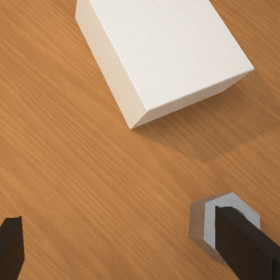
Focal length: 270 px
[request] Tell me which of point column 136, row 140 and point column 21, row 172 is more distant from the lens.
[reply] point column 136, row 140
[request] Is distance camera to the box seen at column 157, row 40 smaller than 10 in? Return a boolean.
[reply] true
[request] Tell me the distance from the viewpoint to point column 243, row 105. (Unit: inches) Leave out the unit.
[reply] 9.8
[request] Work out how far the nut seen at column 206, row 220 is from the camera's viewpoint. (Unit: inches) Leave out the unit.
[reply] 7.4
[request] Which of these two is further from the camera: point column 275, row 149, point column 130, row 169?
[reply] point column 275, row 149
[request] Quick one: depth of point column 22, row 61, in inches? Leave out the unit.
[reply] 7.7
[request] Estimate the camera's range to point column 233, row 167. (Unit: inches) Leave out the unit.
[reply] 9.0
